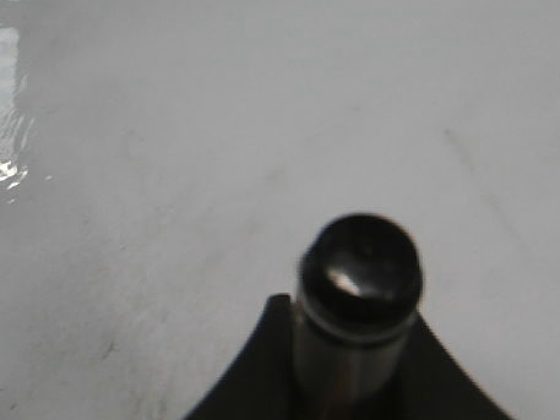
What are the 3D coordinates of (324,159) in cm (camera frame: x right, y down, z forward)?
(2.4, -2.8, 33.1)

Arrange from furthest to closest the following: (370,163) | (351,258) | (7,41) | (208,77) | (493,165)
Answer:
(7,41) > (208,77) > (370,163) > (493,165) > (351,258)

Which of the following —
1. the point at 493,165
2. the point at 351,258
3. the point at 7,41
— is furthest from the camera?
the point at 7,41

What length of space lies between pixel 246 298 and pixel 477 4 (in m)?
0.22

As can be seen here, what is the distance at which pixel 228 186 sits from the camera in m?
0.35

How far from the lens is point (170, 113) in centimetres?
40.5

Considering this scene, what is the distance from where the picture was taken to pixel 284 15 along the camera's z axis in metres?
0.42

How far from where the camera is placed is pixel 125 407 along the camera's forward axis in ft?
0.98

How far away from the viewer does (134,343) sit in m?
0.32

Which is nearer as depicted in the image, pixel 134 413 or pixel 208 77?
pixel 134 413

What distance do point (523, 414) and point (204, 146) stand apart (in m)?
0.23

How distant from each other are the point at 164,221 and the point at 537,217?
0.20 metres

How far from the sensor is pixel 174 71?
1.406 ft

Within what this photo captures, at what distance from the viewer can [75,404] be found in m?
0.31

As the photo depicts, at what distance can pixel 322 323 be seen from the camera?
2.83 inches

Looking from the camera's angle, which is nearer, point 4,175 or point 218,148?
point 218,148

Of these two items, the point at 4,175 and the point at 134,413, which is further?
the point at 4,175

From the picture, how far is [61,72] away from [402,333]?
0.47m

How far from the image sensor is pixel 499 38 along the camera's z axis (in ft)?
1.07

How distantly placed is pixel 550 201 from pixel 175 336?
191 mm

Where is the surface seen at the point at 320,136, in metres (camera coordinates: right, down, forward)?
(0.023, -0.042, 0.341)

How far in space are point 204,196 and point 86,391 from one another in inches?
4.55

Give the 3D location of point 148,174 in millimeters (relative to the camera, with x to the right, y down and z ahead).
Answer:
(-81, -22, 380)
